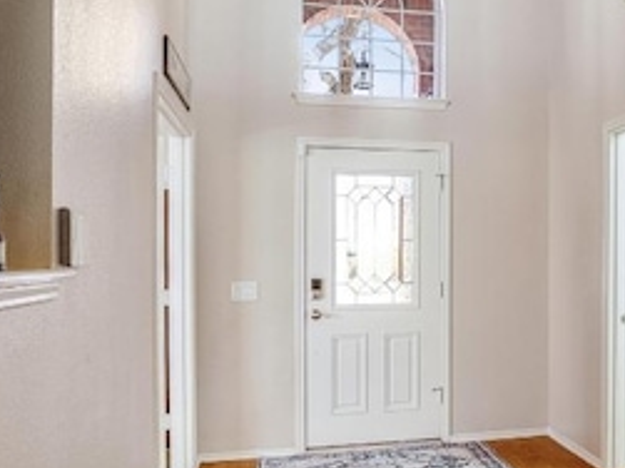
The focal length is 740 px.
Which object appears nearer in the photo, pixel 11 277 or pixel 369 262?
pixel 11 277

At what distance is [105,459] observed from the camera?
7.57ft

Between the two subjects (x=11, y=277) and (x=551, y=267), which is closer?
(x=11, y=277)

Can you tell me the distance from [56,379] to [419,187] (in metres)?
3.44

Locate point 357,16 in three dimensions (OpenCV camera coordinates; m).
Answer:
(0.35, -1.44, 5.19)

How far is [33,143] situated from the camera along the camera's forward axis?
183cm

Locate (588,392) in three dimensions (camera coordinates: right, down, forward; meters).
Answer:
(1.70, 0.98, 4.26)

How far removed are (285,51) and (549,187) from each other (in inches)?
76.9

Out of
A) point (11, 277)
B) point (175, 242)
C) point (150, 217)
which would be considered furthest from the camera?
point (175, 242)

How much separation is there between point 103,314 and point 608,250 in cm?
283

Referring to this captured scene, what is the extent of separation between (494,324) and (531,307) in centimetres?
30

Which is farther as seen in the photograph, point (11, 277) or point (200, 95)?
point (200, 95)

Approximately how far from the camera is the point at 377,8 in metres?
5.20

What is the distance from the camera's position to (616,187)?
13.2 feet

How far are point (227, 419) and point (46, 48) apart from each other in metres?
3.33

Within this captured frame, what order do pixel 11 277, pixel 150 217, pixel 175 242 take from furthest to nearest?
pixel 175 242 > pixel 150 217 > pixel 11 277

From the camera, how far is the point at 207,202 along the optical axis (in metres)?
4.84

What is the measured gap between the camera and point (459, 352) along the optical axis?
4892mm

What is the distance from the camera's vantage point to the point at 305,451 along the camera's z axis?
4.78m

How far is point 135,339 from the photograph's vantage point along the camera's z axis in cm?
285

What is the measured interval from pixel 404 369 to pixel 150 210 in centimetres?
230

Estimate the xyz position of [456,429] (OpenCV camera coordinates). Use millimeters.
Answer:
(985, 1339, 4866)

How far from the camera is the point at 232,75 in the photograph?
4931 millimetres
